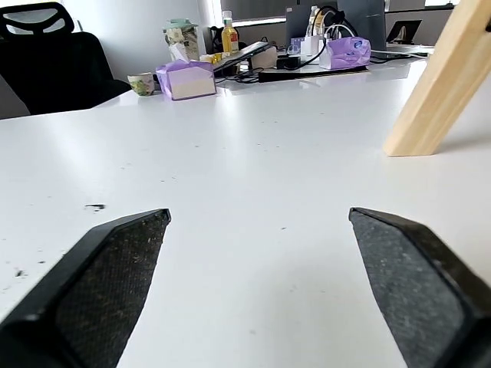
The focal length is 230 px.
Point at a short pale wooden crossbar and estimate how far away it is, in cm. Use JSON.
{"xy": [459, 65], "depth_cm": 16.4}
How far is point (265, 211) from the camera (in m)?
0.169
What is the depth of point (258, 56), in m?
0.781
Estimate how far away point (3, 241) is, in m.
0.160
